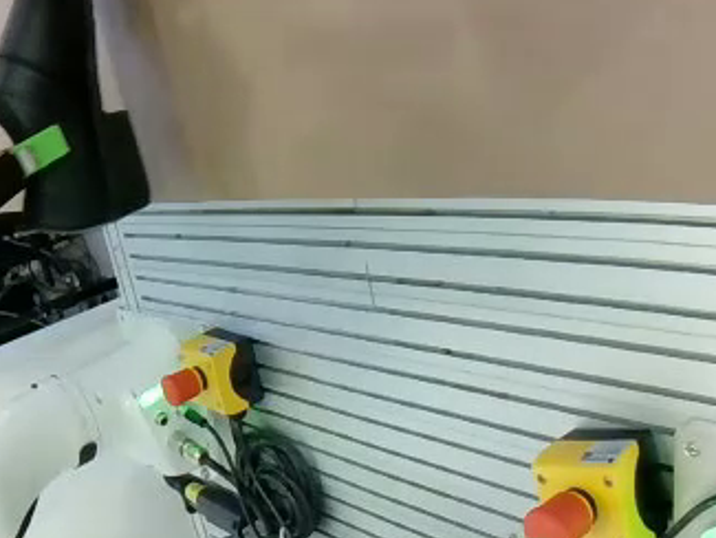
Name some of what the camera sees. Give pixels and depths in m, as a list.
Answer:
- tan table (454, 38): 0.388 m

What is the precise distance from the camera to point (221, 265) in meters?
0.887

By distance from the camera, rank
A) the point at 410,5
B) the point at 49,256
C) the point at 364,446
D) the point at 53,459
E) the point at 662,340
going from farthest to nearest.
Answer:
the point at 49,256, the point at 53,459, the point at 364,446, the point at 662,340, the point at 410,5

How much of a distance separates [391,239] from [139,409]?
0.440 m

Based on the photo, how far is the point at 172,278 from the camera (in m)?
0.984

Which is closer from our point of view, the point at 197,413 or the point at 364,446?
the point at 364,446

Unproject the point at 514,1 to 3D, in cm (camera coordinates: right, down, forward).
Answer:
(7.4, -12.5, 35.6)

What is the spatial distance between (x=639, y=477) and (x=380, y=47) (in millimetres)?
341

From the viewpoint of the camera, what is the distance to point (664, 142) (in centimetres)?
32.7

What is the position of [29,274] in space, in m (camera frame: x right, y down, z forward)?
(-1.550, 0.009, 3.579)

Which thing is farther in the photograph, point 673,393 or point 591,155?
point 673,393

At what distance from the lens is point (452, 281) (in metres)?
0.642

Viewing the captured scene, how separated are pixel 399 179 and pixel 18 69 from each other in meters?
0.286

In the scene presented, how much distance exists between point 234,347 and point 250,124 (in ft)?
1.309

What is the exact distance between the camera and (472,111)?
39.7cm

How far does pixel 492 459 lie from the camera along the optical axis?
0.676 m

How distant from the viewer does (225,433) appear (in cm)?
96.8

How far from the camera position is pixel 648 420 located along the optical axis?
538 millimetres
